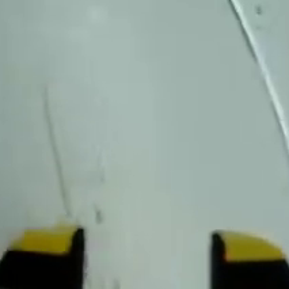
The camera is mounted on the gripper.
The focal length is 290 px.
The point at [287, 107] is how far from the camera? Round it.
That's 29 centimetres.
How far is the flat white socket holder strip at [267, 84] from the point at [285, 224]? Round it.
Looks like 15 centimetres.
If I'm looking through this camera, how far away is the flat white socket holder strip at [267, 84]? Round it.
It's about 29 centimetres away.
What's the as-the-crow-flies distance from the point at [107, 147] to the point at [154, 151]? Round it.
Somewhere around 4 centimetres.
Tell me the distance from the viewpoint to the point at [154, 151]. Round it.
Roughly 23 centimetres.
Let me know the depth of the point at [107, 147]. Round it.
Roughly 22 centimetres from the viewpoint.
